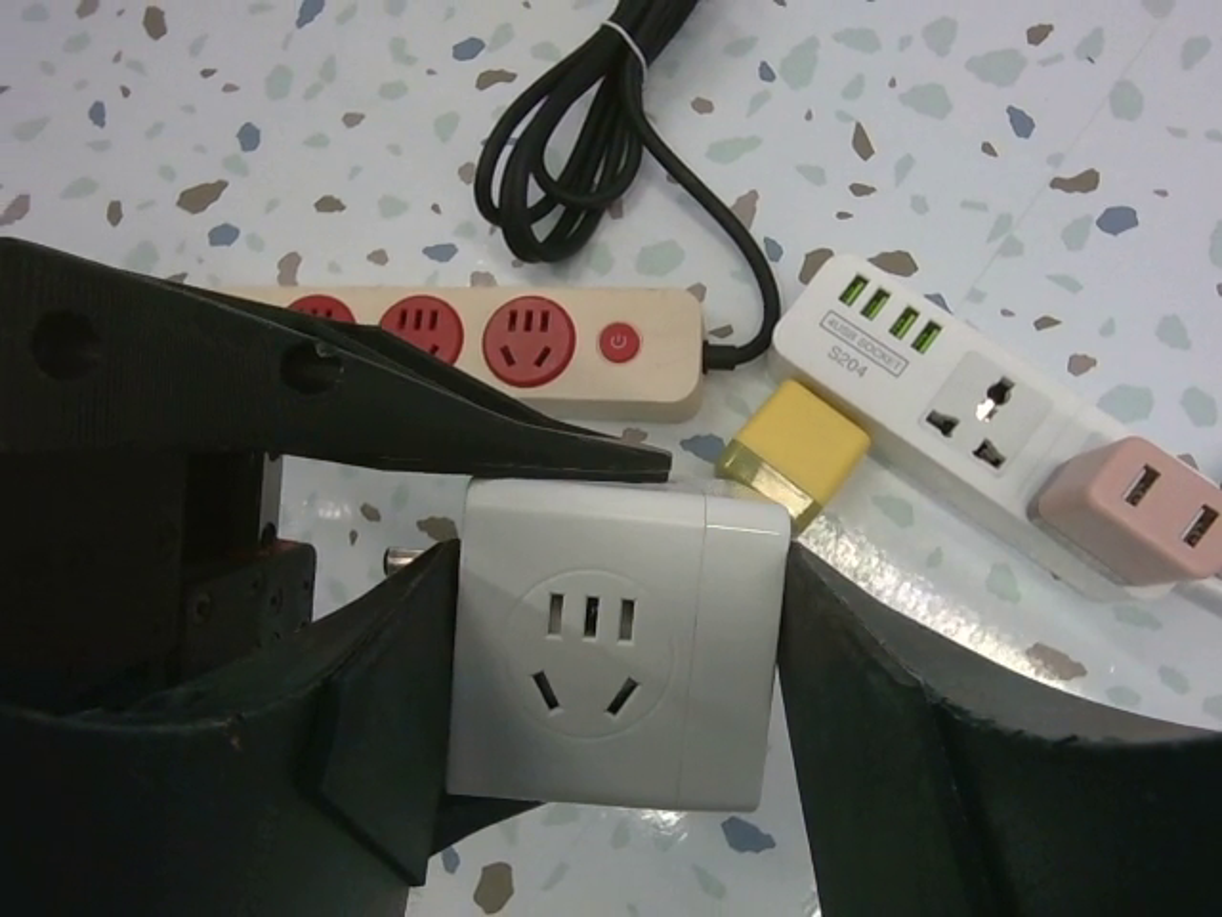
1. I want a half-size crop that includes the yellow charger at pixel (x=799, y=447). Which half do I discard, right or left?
left
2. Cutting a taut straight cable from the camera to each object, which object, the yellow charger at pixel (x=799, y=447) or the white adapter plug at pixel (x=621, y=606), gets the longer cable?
the yellow charger
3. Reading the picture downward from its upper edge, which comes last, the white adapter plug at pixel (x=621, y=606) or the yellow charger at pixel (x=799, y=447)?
the white adapter plug
